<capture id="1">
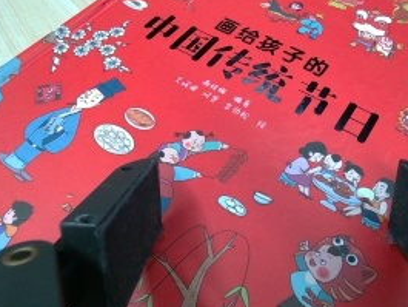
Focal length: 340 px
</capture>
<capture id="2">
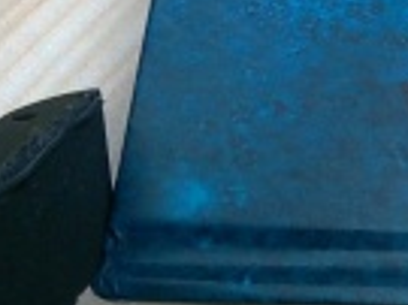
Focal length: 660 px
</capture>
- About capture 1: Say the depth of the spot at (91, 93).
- The spot at (91, 93) lies at roughly 0.137 m from the camera.
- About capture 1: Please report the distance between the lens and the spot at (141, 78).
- Along the camera's viewing axis, the spot at (141, 78) is 0.139 m out.
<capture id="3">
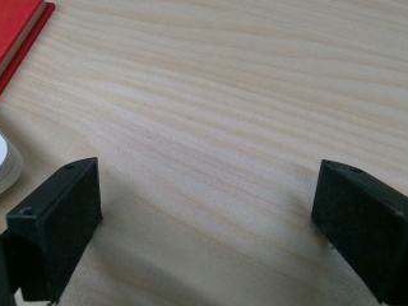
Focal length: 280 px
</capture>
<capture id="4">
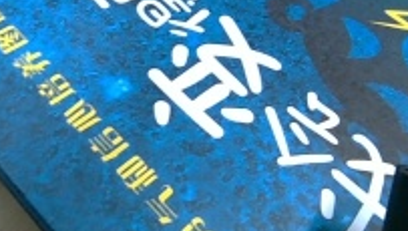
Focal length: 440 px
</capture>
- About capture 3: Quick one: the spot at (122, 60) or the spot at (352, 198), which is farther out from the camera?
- Between the spot at (352, 198) and the spot at (122, 60), the one lying at greater depth is the spot at (122, 60).
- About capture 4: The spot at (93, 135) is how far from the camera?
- Looking through the camera, the spot at (93, 135) is about 0.093 m away.
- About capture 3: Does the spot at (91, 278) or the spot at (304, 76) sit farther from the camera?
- Checking the spot at (91, 278) against the spot at (304, 76), the farther from the camera turns out to be the spot at (304, 76).
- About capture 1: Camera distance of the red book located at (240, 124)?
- The depth of the red book located at (240, 124) is 0.123 m.
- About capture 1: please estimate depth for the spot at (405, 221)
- The distance between the lens and the spot at (405, 221) is 0.078 m.
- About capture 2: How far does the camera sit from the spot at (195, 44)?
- The spot at (195, 44) lies at roughly 0.105 m from the camera.
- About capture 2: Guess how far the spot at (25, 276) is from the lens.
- The spot at (25, 276) is at a depth of 0.077 m.
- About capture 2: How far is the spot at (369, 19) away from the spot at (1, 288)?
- As the crow flies, the spot at (369, 19) to the spot at (1, 288) is 0.064 m.
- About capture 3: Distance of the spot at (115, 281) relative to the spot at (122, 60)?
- Between the spot at (122, 60) and the spot at (115, 281), the distance is 0.103 m.
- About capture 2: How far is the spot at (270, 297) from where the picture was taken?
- The depth at the spot at (270, 297) is 0.091 m.
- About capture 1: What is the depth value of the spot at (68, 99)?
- The camera sees the spot at (68, 99) at a depth of 0.137 m.
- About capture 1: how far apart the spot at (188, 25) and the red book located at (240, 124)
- Between the spot at (188, 25) and the red book located at (240, 124), the distance is 0.059 m.
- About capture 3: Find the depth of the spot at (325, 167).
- Measured from the camera, the spot at (325, 167) is 0.085 m away.
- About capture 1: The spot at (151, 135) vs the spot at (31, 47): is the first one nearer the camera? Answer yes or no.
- Yes.
